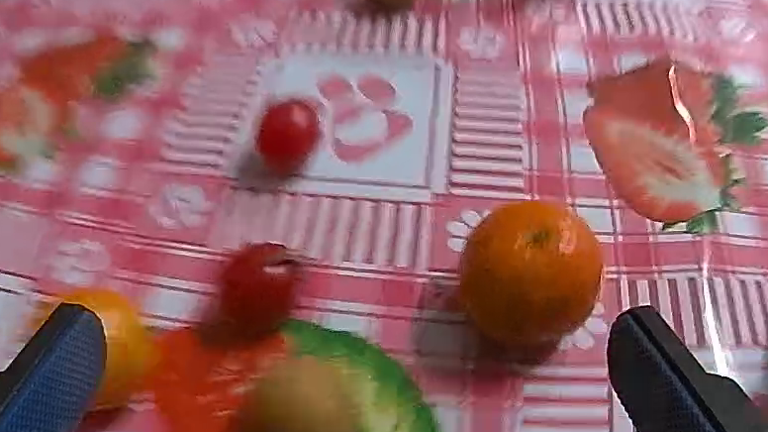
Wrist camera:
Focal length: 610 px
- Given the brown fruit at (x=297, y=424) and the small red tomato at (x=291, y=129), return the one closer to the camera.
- The brown fruit is nearer the lens.
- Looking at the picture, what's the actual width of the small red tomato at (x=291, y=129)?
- It's about 2.1 cm across.
